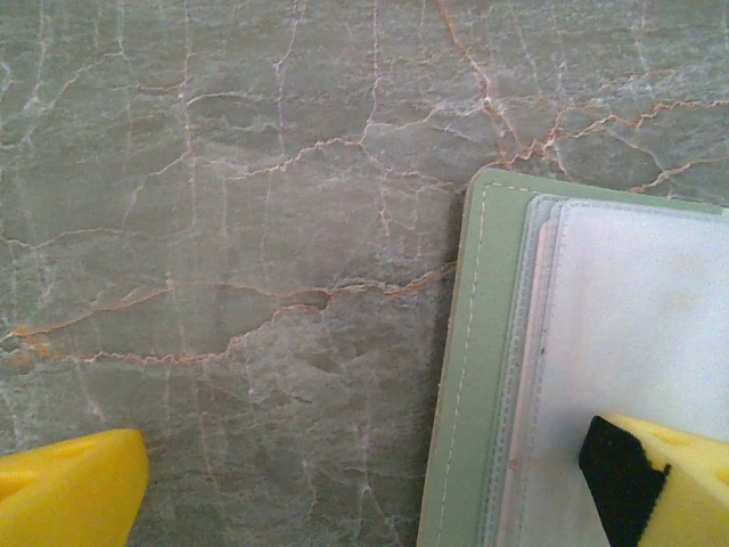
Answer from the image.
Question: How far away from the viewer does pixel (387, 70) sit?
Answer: ~106mm.

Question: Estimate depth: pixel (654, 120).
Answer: ~105mm.

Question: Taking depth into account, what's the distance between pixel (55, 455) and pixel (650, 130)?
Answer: ~142mm.

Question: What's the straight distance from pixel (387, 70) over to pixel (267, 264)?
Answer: ~54mm.

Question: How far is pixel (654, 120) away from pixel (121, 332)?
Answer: ~135mm.

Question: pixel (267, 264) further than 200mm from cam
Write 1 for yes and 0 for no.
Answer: 0

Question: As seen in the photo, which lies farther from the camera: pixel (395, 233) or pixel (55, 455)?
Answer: Pixel (395, 233).

